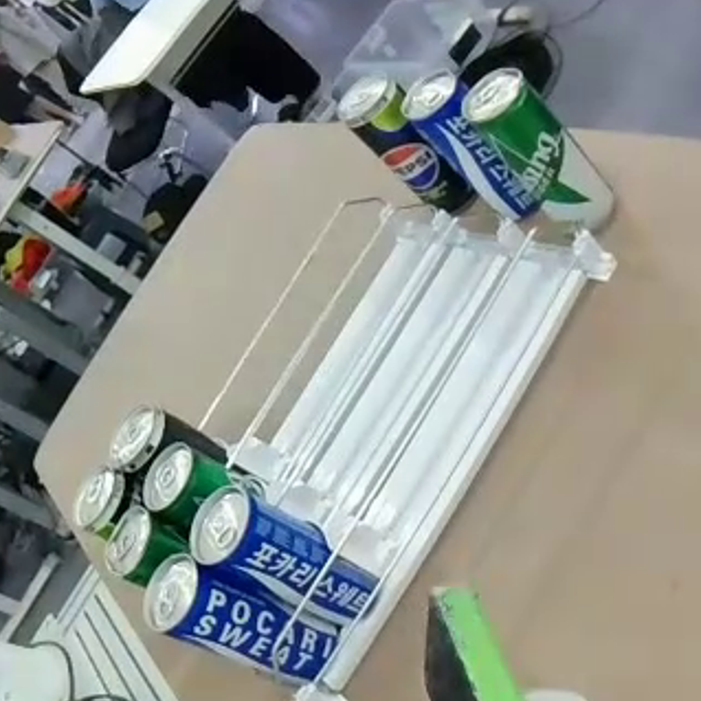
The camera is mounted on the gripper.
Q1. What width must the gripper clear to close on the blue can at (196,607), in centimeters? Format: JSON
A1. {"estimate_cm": 4.4}

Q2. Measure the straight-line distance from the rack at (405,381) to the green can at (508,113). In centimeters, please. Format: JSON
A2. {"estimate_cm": 22.6}

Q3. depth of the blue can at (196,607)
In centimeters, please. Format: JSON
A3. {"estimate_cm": 46.6}

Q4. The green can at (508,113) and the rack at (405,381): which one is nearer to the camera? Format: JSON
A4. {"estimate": "green can"}

